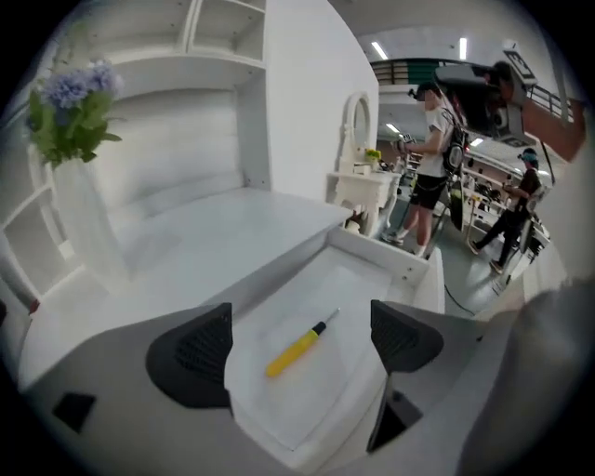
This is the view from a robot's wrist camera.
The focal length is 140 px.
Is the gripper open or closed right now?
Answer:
It is open.
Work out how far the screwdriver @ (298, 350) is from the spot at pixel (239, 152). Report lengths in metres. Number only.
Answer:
0.813
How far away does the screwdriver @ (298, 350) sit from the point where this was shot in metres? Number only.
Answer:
0.175
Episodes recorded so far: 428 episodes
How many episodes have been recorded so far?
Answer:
428 episodes
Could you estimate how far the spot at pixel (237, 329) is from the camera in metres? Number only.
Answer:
0.208
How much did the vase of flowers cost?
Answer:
The photo can't show that.
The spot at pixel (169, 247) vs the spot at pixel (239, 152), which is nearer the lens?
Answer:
spot at pixel (169, 247)
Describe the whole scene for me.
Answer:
A gripper with black fingertips is held over an open white drawer that has a yellow and black screwdriver in it. The drawer belongs to a white desk with shelves, and a white vase of purple-blue flowers stands on the left. In the background, people are standing in a large indoor room near a white dressing table with a mirror.
